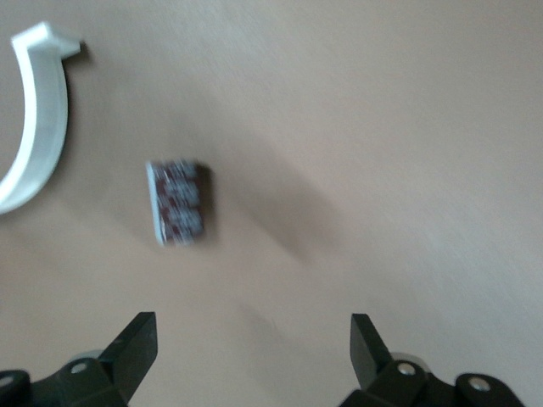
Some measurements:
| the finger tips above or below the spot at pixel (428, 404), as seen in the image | Above |
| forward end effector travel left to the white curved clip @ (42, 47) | 3.5 cm |
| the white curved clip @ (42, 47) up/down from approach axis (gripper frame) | Up: 15.1 cm |
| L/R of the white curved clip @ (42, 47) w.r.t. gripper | Left |
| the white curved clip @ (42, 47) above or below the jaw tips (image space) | Above |
